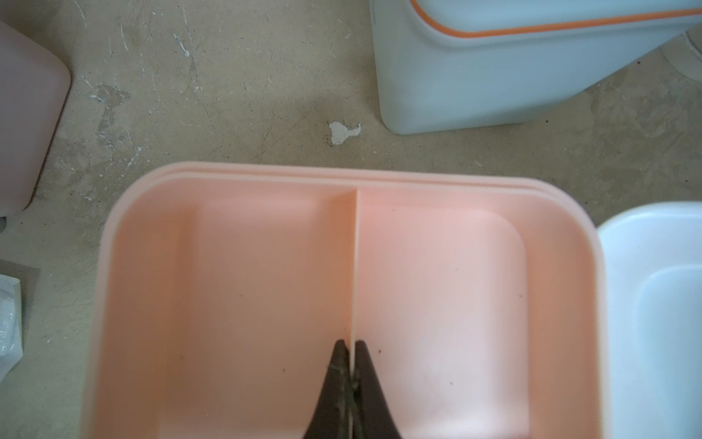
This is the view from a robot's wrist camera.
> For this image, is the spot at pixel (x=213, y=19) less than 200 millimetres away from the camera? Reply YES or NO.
NO
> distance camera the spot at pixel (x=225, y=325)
109 millimetres
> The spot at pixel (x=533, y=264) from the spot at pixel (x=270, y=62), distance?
258 millimetres
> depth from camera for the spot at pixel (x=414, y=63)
131 millimetres
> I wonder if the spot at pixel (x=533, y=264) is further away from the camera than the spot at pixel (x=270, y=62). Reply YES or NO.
NO
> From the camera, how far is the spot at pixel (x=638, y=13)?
100 millimetres
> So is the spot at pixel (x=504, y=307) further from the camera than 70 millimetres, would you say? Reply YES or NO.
YES
